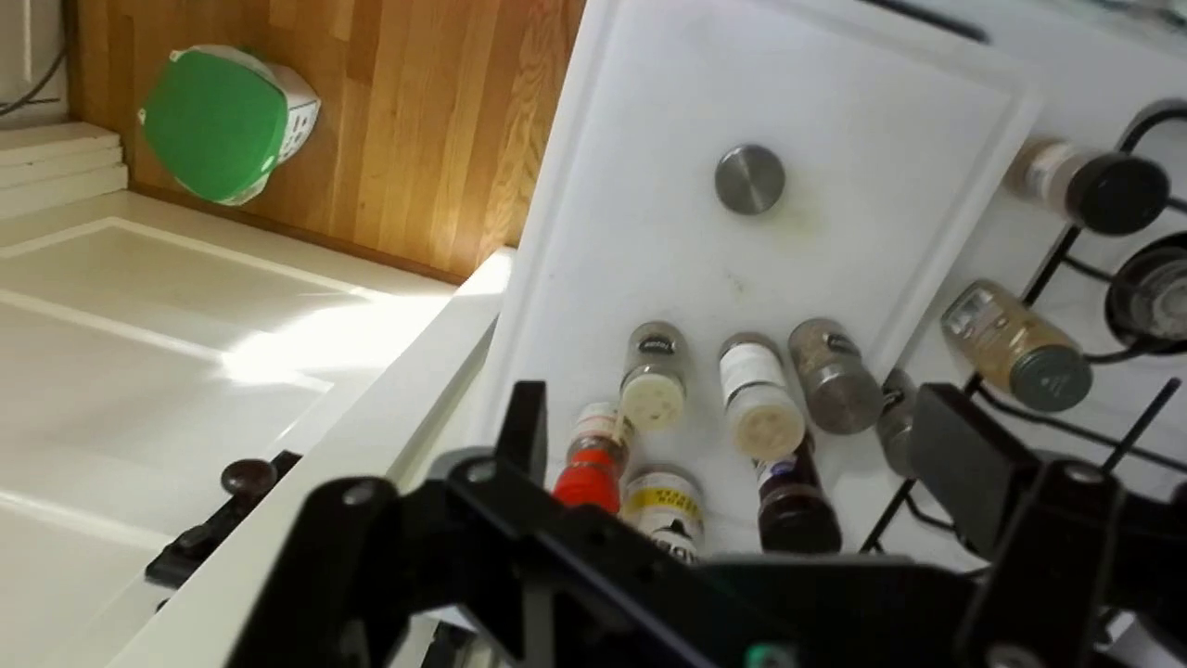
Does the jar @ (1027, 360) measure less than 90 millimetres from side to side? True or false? True
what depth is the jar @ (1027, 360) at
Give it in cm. 42.1 centimetres
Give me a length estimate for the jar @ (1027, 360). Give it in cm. 10.8 centimetres
